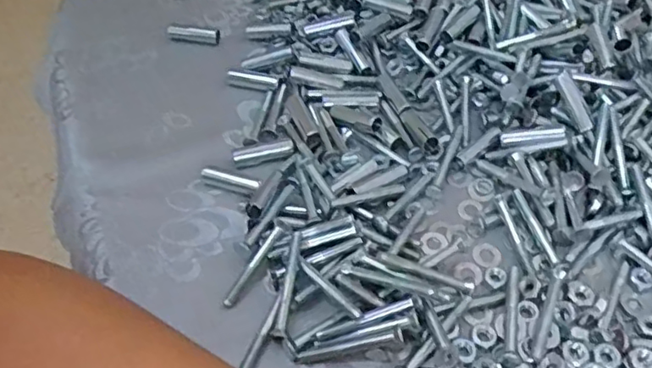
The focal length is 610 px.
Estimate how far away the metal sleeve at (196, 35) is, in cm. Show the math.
Edge pixels: (166, 32), (219, 38)
Real size: about 4.2 cm
Size in the image = sqrt((219 - 166)^2 + (38 - 32)^2) = 53 px
Distance = focal length * real size / size in the image = 610 * 4.2 / 53 = 48.3 cm
